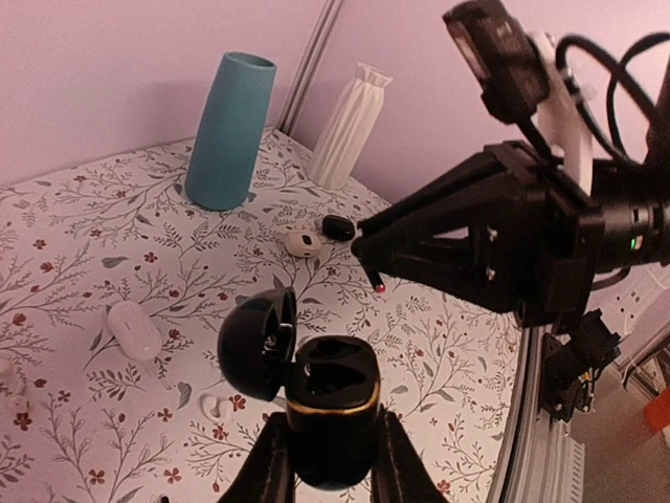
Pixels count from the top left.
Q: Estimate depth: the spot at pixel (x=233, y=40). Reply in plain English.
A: It's roughly 0.555 m from the lens.
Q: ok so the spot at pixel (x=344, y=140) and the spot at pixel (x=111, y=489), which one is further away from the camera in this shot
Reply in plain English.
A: The spot at pixel (x=344, y=140) is further.
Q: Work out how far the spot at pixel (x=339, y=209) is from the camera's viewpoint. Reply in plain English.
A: The camera is 0.643 m from the spot at pixel (x=339, y=209).
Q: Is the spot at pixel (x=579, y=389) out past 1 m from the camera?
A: No
